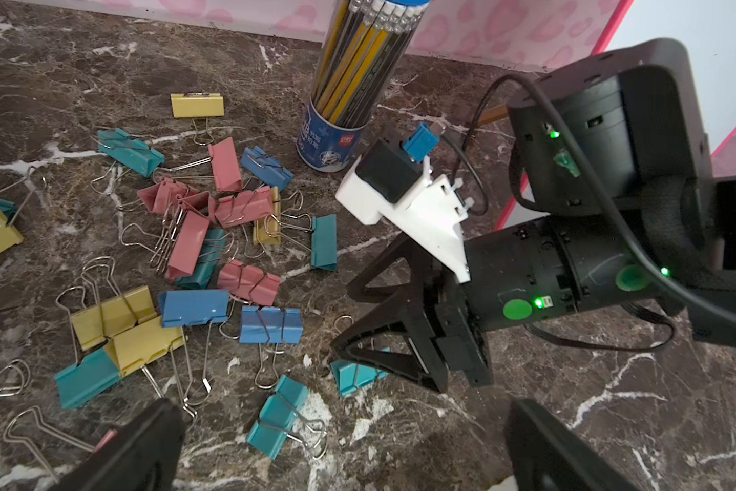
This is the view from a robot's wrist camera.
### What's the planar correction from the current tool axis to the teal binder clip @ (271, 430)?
Left 5.4 centimetres and down 15.9 centimetres.

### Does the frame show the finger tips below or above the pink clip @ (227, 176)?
Below.

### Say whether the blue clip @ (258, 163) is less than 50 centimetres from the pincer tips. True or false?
True.

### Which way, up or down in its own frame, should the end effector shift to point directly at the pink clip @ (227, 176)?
Down.

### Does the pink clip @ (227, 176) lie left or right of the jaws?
Left.

